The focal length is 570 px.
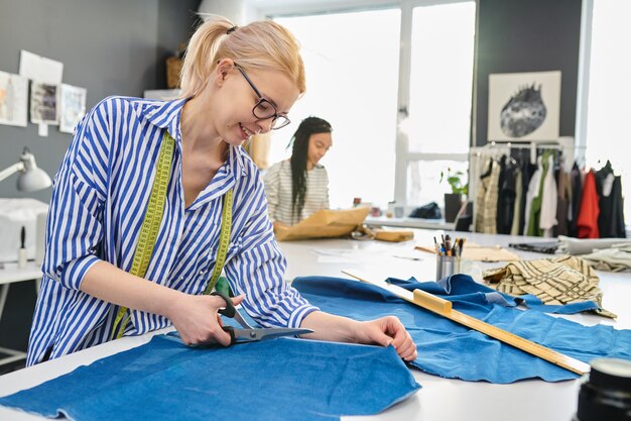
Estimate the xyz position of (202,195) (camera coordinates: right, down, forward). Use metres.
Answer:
(-0.23, -0.03, 1.17)

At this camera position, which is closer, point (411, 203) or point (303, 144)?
point (303, 144)

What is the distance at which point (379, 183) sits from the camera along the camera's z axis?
20.2ft

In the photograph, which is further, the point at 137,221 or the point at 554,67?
the point at 554,67

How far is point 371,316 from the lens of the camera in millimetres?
1312

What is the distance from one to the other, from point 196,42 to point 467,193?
4.62 m

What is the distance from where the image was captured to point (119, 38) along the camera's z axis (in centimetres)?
498

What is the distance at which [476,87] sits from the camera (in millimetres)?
5613

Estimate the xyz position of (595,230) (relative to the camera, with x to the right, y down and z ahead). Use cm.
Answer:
(231, 17, 467)

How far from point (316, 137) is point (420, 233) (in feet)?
2.87

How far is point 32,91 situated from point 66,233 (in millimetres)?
3585

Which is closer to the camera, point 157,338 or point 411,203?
point 157,338

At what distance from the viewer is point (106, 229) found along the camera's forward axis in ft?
3.57

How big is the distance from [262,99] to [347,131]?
5112 mm

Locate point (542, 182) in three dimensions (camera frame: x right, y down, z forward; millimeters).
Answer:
(1942, -241, 4844)

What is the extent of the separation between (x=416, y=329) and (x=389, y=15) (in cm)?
545

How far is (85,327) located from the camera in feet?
3.55

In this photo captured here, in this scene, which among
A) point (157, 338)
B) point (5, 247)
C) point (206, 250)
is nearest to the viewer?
point (157, 338)

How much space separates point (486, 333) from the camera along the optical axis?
114 centimetres

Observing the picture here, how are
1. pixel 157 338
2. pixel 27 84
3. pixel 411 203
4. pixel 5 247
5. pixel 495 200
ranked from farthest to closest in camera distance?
pixel 411 203 > pixel 495 200 > pixel 27 84 > pixel 5 247 > pixel 157 338

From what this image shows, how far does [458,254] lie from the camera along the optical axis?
5.67 feet

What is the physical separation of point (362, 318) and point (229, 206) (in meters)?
0.39

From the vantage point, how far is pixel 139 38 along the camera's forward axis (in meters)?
5.25
